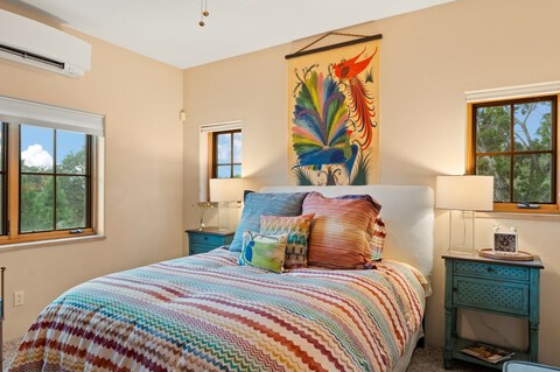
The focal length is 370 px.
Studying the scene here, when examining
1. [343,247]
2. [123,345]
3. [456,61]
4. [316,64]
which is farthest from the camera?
[316,64]

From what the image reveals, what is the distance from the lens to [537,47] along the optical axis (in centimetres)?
263

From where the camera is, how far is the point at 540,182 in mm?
2710

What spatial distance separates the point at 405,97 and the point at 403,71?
0.21 metres

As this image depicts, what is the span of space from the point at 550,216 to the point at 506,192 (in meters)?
0.31

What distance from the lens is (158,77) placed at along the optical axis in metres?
3.98

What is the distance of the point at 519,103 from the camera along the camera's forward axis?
2.79 meters

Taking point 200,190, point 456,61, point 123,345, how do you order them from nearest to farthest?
1. point 123,345
2. point 456,61
3. point 200,190

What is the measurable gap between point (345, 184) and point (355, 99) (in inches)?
29.4

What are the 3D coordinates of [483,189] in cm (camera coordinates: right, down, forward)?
(131, 2, 249)

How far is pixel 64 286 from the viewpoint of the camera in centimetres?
307

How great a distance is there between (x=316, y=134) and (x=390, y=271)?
1490 millimetres

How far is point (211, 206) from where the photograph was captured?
410 centimetres

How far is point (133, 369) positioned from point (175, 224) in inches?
115

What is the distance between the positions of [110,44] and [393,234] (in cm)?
312

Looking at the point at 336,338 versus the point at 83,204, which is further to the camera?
the point at 83,204

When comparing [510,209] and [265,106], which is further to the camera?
[265,106]

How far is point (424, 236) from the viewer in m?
2.83

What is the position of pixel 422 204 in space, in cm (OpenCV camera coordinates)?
(106, 14, 285)

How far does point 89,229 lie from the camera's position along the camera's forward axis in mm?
3399

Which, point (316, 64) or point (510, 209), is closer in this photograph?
point (510, 209)

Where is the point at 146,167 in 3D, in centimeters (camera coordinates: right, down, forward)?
(-144, -20, 383)

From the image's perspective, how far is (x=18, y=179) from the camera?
282 centimetres
